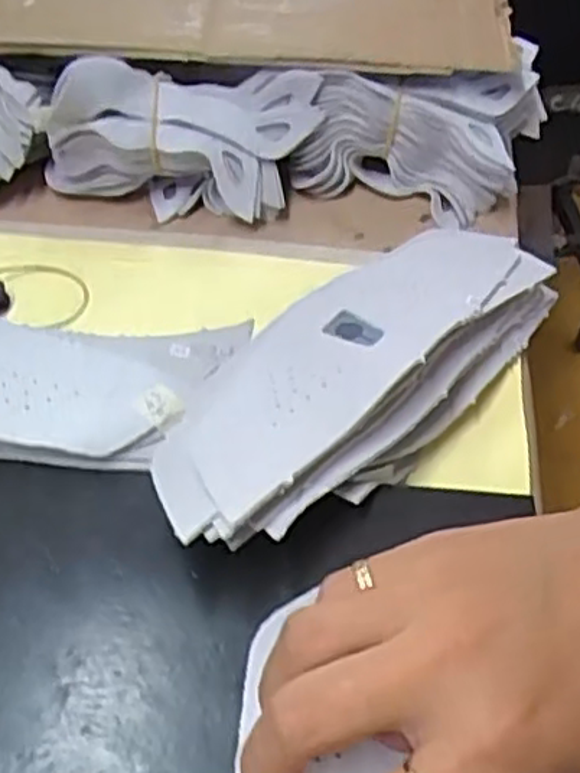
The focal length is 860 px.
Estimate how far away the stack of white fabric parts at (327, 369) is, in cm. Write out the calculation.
Opposite edges: (179, 542), (517, 247)
True span ≈ 18.7 cm
Apparent span = √((517 - 179)² + (542 - 247)²) = 449 px
Distance from the camera = focal length × true span / apparent span = 860 × 18.7 / 449 = 35.8 cm
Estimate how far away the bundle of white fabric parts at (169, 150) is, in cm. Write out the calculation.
Opposite edges: (49, 102), (322, 121)
True span ≈ 14.3 cm
Apparent span = √((322 - 49)² + (121 - 102)²) = 274 px
Distance from the camera = focal length × true span / apparent span = 860 × 14.3 / 274 = 44.9 cm
